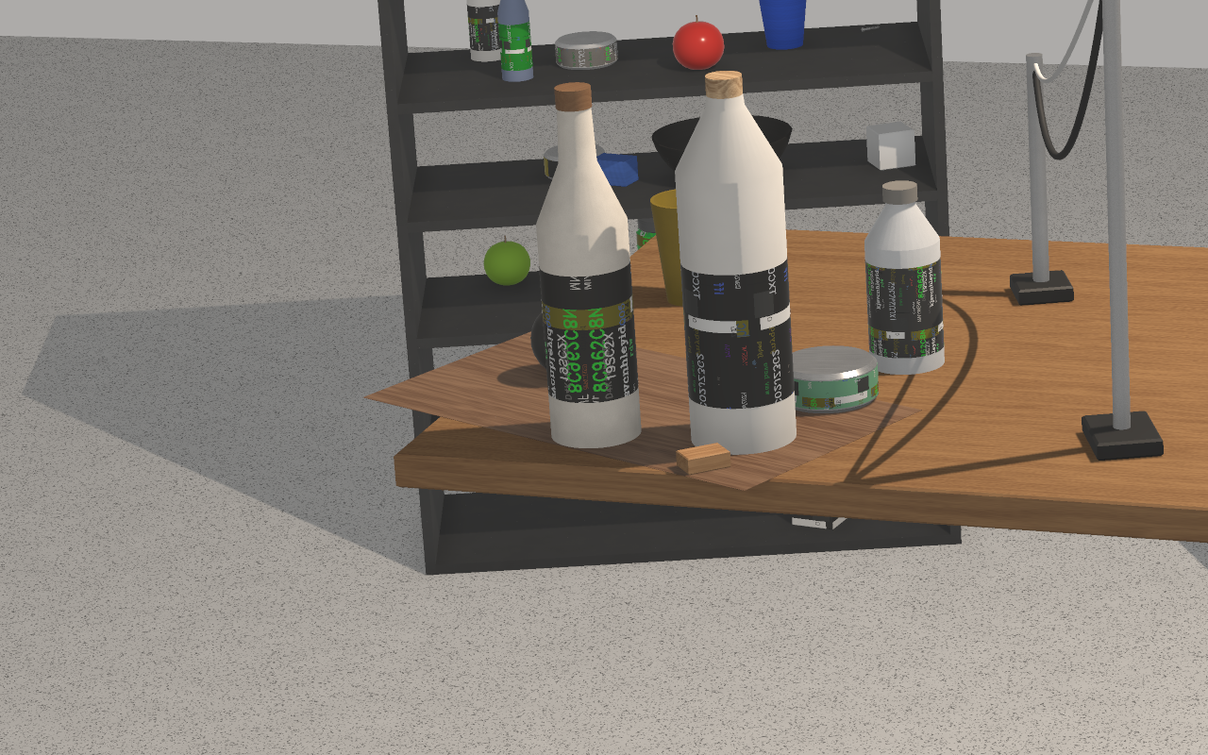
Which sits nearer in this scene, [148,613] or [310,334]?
[148,613]

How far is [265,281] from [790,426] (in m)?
3.719

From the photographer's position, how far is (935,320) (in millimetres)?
3485

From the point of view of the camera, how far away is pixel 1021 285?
3.661 m

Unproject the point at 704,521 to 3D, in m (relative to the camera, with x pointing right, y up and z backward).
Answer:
(0.142, -0.203, -5.675)

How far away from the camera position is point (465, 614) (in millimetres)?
5435

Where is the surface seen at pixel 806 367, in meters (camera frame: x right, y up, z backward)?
(0.172, 0.008, -3.413)

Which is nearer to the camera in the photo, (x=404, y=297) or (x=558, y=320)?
(x=558, y=320)

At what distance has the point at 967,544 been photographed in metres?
5.565

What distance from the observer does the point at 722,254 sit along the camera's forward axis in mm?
3267

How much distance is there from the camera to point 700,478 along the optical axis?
327.1cm

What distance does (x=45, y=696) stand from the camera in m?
5.256

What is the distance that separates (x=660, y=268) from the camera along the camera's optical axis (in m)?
3.836

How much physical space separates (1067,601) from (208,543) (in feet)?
4.121

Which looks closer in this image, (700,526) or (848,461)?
(848,461)

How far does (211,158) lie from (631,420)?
4510mm

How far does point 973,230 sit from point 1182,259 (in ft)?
10.629
